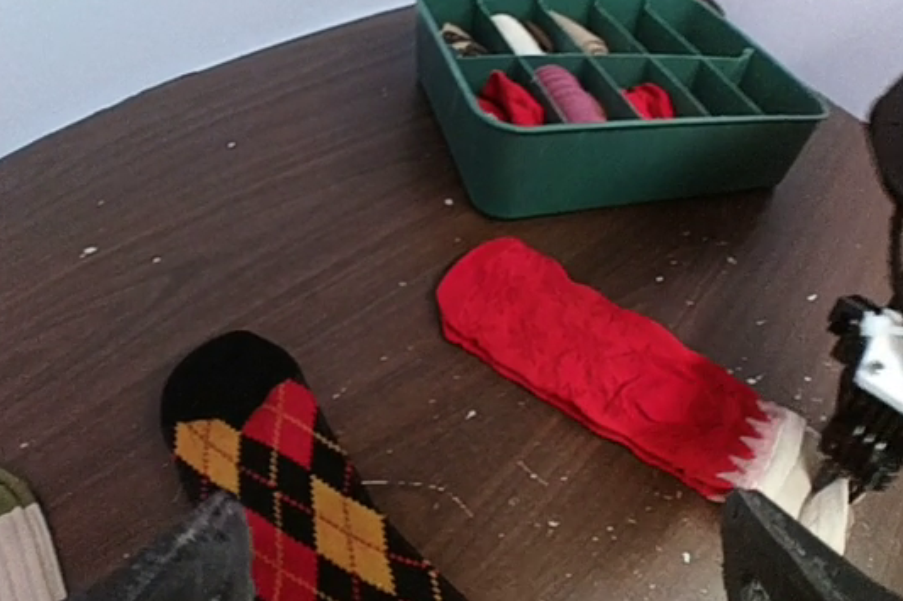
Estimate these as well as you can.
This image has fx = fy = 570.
Question: Does shifting the gripper rightward move it away from the green tray @ (746, 119)?
A) No
B) Yes
Answer: A

Question: With the wrist camera held in place, toward which side should the argyle sock @ (249, 434) be moved to centre it horizontally in the image?
A) left
B) right
Answer: B

Question: Is the red sock @ (595, 358) to the left or right of the green tray @ (746, 119) in the image?
A) right
B) left
Answer: B

Question: In the image, should the red sock @ (595, 358) move up or down to reach the green tray @ (746, 119)?
A) up
B) down
Answer: A

Question: With the green tray @ (746, 119) as the destination, does the argyle sock @ (249, 434) travel closer to the camera or farther from the camera?
A) closer
B) farther
Answer: B

